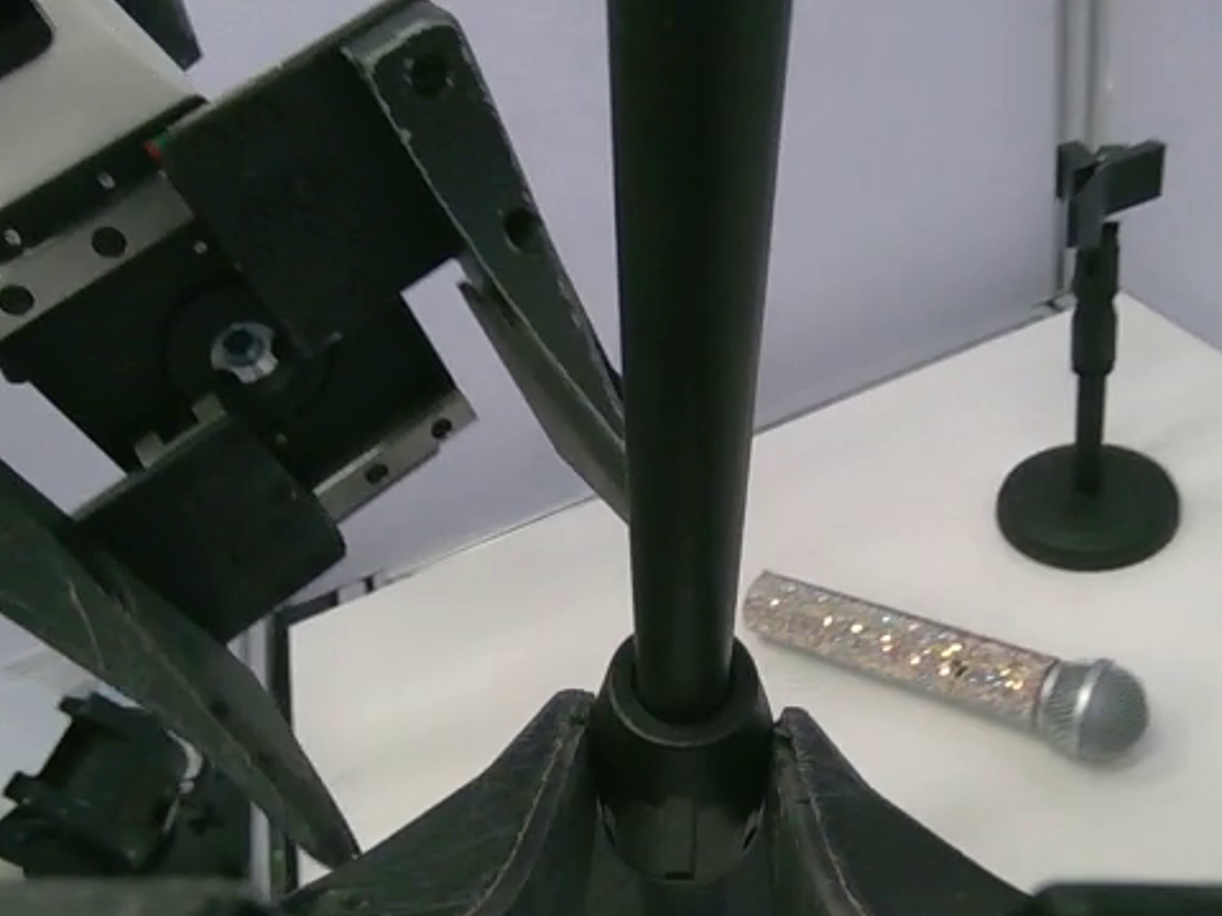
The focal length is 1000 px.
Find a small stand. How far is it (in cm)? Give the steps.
Location: (1090, 503)
Endpoints: (1078, 143), (1090, 569)
Size in the image = sqrt((1090 - 1078)^2 + (569 - 143)^2) = 426 px
Actual size: about 23.5 cm
Distance = focal length * actual size / size in the image = 1000 * 23.5 / 426 = 55.2 cm
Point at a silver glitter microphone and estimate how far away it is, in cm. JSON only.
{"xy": [1085, 708], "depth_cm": 47.6}
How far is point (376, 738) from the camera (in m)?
0.635
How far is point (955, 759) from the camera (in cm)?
52.4
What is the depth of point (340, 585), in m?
0.815
